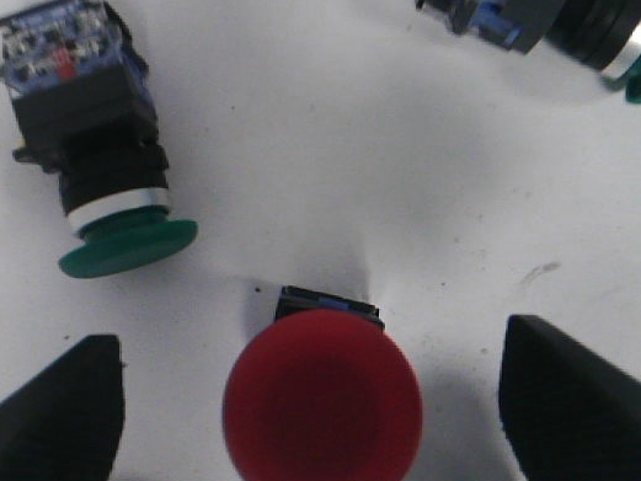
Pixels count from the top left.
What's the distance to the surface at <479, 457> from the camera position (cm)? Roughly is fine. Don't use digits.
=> twenty centimetres
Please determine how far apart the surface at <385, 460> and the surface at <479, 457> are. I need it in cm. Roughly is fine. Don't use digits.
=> nine centimetres
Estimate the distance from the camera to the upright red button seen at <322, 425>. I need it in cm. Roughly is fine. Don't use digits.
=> twelve centimetres
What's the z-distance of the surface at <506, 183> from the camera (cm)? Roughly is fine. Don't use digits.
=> twenty centimetres
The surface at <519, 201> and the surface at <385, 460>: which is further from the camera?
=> the surface at <519, 201>
